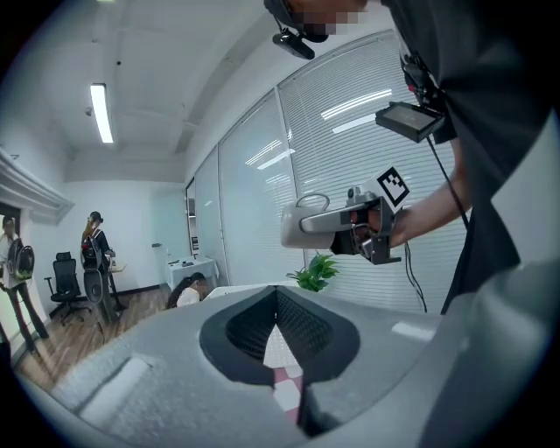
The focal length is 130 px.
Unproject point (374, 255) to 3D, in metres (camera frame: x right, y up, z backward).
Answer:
(0.155, -0.054, -0.181)

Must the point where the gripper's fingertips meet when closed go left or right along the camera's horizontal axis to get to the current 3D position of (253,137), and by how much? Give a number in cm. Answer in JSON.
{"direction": "left", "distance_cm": 24.4}

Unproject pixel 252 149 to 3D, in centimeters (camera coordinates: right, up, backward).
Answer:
(-24.1, 70.0, -114.9)

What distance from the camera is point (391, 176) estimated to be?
161mm

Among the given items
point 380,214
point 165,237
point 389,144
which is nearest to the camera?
point 380,214

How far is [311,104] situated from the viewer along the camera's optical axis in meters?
0.736

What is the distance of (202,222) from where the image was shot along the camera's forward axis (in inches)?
82.76

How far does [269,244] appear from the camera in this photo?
1052 mm

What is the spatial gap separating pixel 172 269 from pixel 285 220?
187.2 centimetres

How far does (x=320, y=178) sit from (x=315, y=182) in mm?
42

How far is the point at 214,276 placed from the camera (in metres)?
1.777

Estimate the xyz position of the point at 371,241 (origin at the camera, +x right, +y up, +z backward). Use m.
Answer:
(0.150, -0.030, -0.184)

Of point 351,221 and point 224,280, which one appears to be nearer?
point 351,221

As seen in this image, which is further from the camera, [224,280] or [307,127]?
[224,280]

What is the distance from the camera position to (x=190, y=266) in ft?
5.031

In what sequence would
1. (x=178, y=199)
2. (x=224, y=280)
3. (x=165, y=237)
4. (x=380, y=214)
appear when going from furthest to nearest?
(x=178, y=199) → (x=165, y=237) → (x=224, y=280) → (x=380, y=214)

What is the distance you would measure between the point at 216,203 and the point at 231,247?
647 mm

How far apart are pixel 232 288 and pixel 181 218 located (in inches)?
132.16

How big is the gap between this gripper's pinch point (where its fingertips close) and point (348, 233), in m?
0.175

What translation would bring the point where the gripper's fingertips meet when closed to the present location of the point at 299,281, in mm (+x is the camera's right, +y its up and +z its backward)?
(103, -245, -521)

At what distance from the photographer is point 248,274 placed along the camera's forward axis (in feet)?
4.210

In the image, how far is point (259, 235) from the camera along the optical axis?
1.131 metres

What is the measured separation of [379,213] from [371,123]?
28.67 inches

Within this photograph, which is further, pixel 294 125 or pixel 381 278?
pixel 294 125

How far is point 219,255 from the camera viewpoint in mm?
1712

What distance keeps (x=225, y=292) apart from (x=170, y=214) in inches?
131.77

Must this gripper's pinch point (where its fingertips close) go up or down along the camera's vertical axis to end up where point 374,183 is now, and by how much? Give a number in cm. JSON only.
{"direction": "up", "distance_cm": 11.3}
